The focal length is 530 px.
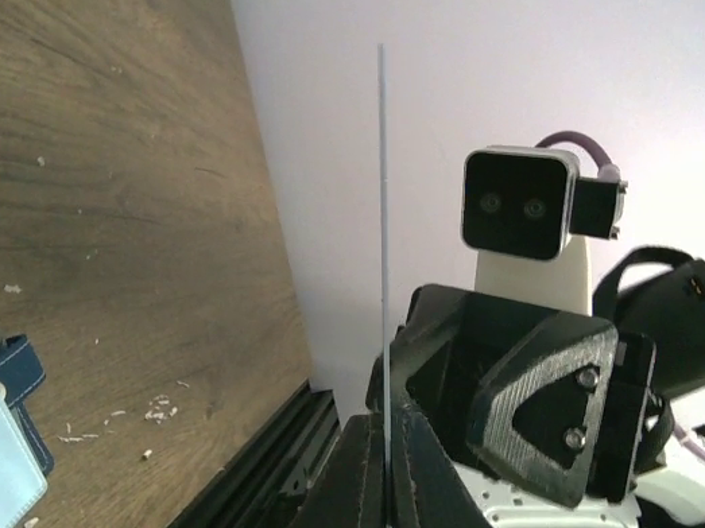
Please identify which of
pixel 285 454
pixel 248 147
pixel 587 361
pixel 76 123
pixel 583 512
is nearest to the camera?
pixel 587 361

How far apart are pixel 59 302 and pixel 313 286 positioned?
48.7cm

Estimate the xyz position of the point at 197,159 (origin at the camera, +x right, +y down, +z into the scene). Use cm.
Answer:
(-14.5, -9.8, 50.2)

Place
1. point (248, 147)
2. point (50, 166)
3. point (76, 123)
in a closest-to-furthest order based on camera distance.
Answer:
point (50, 166) → point (76, 123) → point (248, 147)

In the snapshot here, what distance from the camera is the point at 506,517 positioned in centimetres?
42.5

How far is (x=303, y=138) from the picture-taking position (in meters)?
0.76

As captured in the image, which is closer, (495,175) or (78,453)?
(495,175)

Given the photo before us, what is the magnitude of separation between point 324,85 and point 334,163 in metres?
0.11

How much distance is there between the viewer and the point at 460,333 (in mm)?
208

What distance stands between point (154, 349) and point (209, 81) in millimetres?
332

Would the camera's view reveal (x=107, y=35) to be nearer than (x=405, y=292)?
Yes

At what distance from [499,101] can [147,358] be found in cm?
57.8

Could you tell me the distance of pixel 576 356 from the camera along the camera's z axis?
16.4 cm

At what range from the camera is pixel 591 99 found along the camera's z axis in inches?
27.62

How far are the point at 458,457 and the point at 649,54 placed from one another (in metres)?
0.70

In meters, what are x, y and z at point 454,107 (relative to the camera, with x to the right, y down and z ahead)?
(0.145, -0.221, 0.732)

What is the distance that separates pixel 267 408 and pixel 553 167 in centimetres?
41.7

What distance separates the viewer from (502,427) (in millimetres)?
136

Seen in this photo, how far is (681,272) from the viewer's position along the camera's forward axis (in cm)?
25.3

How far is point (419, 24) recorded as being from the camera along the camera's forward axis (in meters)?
0.74

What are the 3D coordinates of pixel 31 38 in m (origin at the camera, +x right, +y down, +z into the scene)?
(-0.184, -0.130, 0.309)

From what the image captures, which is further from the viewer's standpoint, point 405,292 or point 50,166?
point 405,292

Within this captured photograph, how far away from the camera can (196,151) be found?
50.2 cm
